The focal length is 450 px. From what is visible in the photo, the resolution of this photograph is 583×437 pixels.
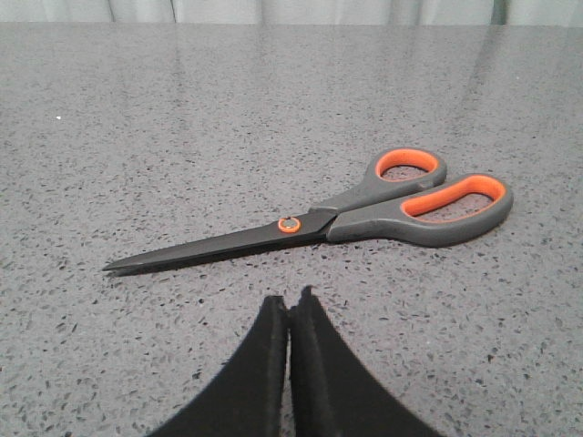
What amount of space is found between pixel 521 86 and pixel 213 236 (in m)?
0.326

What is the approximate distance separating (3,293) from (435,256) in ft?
0.601

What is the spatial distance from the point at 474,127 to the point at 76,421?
0.296 metres

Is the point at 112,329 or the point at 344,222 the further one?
the point at 344,222

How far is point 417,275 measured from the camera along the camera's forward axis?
19.5 cm

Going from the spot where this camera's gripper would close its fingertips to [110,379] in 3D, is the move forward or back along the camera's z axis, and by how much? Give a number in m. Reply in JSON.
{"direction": "forward", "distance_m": 0.034}

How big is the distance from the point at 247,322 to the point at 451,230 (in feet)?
0.334

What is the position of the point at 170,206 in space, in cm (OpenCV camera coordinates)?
(-6.3, 0.3, 23.3)

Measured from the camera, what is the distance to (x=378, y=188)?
0.235m

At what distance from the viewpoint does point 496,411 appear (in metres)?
0.143

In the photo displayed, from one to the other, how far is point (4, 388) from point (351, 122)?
10.05 inches

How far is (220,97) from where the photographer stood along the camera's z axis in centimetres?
36.1

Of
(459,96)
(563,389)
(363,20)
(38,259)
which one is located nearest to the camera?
(563,389)

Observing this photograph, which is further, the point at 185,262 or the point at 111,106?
the point at 111,106

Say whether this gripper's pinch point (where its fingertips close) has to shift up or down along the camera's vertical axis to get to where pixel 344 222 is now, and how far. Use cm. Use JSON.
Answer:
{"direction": "up", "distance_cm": 2.3}

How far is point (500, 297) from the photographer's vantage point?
18.5 centimetres

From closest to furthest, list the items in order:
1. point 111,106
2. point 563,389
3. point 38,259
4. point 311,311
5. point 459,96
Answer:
1. point 311,311
2. point 563,389
3. point 38,259
4. point 111,106
5. point 459,96

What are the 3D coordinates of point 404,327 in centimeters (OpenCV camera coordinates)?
(4.3, 4.8, 17.1)

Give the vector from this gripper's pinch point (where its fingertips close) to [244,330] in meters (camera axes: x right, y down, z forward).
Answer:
(-0.017, 0.016, 0.051)

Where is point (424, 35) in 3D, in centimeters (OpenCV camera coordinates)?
(15.8, -19.5, 53.7)

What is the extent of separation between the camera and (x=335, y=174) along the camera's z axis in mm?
266

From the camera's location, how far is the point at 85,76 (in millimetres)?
393

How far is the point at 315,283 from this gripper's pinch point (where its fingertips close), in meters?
0.074

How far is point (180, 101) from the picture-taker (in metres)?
0.352

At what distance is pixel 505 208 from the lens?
225 millimetres

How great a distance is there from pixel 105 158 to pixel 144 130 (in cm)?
4.2
